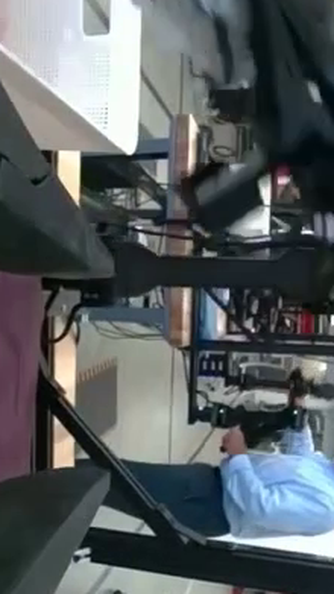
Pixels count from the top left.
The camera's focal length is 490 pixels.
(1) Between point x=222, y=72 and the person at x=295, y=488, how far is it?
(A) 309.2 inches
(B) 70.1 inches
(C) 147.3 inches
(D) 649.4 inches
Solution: (B)
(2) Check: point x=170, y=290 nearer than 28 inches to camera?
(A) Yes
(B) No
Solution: (B)
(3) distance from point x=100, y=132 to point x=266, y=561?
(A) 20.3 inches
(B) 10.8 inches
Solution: (A)
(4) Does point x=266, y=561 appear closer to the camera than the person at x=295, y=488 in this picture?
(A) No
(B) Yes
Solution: (B)
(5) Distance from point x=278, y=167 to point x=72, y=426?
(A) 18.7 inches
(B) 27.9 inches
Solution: (A)
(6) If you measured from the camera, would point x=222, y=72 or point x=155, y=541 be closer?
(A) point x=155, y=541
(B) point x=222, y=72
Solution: (B)
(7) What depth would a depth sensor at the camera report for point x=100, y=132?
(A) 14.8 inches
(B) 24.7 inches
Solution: (A)
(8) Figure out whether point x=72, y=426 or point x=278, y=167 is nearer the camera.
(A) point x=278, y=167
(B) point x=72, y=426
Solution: (A)
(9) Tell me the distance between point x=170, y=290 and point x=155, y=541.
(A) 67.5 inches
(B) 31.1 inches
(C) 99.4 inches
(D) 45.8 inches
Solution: (D)
